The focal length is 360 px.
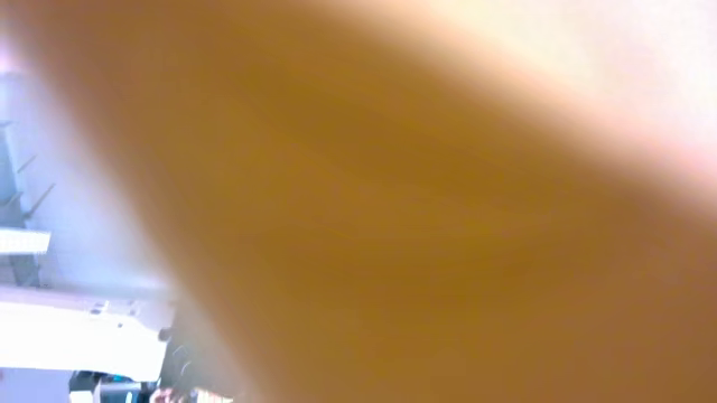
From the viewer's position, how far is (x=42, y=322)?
0.363 m

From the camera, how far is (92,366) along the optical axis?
37.0 cm

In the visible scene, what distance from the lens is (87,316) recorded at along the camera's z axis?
0.357 metres
